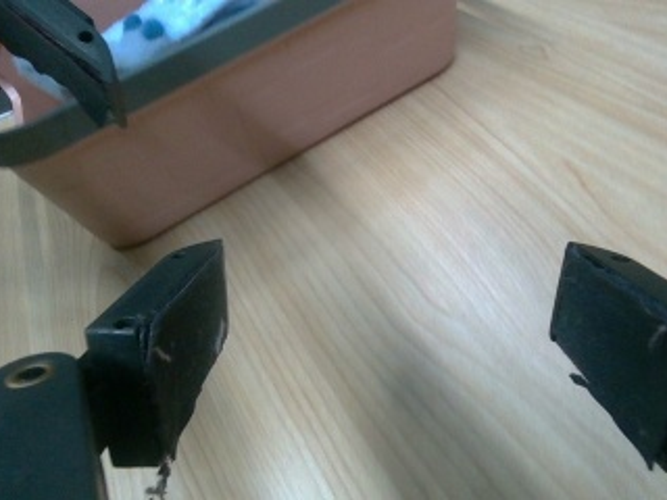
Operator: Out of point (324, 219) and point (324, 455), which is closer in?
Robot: point (324, 455)
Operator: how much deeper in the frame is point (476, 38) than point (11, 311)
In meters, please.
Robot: 0.044m
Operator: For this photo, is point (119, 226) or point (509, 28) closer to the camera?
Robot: point (119, 226)
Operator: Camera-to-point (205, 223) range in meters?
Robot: 0.254m
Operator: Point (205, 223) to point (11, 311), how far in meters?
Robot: 0.114m
